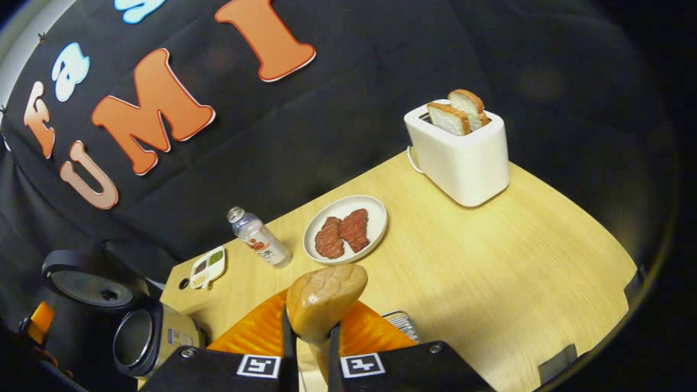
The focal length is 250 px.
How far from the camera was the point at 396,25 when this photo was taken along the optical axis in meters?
0.54

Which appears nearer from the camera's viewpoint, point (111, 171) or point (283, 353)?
point (283, 353)

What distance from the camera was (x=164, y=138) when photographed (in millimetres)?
542

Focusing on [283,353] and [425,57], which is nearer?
[283,353]

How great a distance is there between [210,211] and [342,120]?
1.793 ft

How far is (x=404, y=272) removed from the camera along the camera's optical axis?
399mm

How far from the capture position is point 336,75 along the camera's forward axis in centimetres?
59.4

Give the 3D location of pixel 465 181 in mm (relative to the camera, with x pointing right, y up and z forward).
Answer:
(205, 25, 390)

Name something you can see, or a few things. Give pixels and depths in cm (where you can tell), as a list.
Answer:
- wooden spoon [325, 298]: 9.3 cm
- little dish [208, 266]: 65.2 cm
- rice cooker [146, 338]: 25.8 cm
- white toaster [463, 153]: 35.5 cm
- wooden table [504, 268]: 30.5 cm
- wire holder [400, 319]

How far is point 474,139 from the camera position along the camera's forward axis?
339mm

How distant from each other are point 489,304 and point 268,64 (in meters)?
0.75

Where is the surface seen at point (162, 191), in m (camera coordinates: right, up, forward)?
(-0.606, 0.008, 0.636)

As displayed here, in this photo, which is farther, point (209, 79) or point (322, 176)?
point (322, 176)

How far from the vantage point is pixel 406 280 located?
15.13 inches

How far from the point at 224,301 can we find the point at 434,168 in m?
0.61

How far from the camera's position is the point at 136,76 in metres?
0.41

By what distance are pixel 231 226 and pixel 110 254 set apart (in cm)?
77.4

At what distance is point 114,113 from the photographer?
1.433 ft
